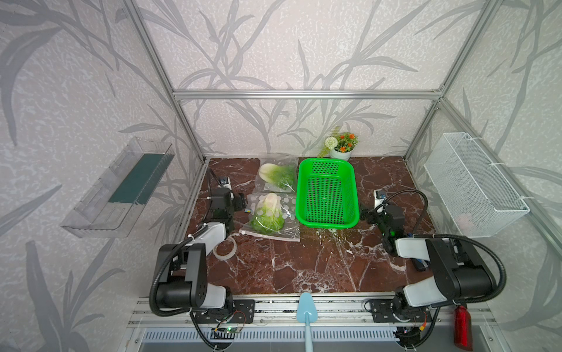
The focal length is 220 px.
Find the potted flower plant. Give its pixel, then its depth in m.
(339, 146), 1.105 m
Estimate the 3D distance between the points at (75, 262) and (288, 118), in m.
0.908
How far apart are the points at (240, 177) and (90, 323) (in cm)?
73.7
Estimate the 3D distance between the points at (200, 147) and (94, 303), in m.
0.788
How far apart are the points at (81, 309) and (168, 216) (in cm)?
42.7
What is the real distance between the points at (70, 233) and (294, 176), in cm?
81.1
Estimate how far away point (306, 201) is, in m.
1.043
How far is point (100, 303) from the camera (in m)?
0.630
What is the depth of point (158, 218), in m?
0.898
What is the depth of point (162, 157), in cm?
72.6
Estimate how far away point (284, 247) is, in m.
0.902
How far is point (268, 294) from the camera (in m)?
0.795
